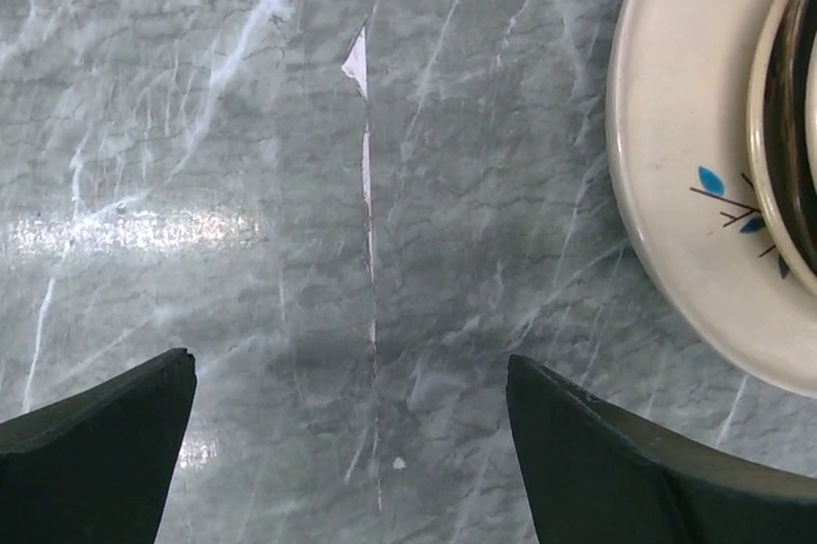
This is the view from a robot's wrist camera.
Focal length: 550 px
What is the current distance between the fingertips and the larger cream plate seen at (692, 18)? Roughly is fine. Tell me briefly. Answer: Something like 16 cm.
